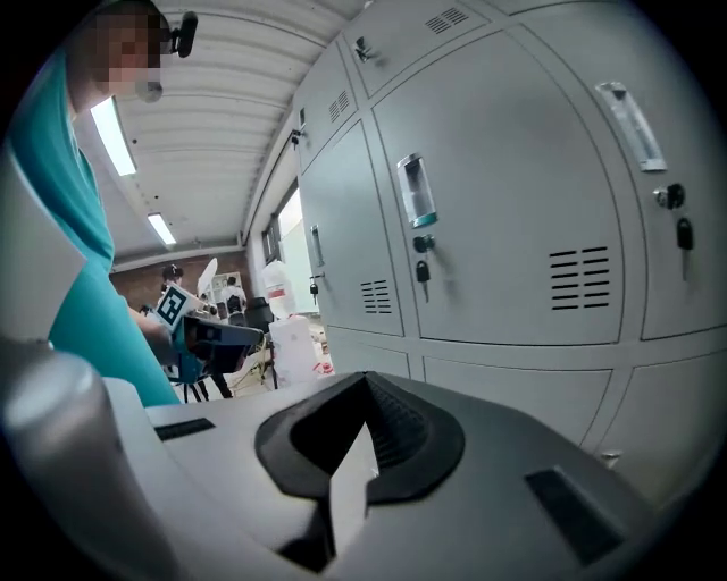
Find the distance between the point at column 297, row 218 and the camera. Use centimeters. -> 230.6 cm
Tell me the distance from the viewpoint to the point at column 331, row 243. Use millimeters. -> 386 mm
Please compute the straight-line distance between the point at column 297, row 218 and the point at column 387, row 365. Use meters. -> 2.539 m
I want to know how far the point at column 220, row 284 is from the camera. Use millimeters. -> 3495 mm
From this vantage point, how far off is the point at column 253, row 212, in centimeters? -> 274.2 cm
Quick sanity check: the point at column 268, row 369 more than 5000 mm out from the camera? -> no
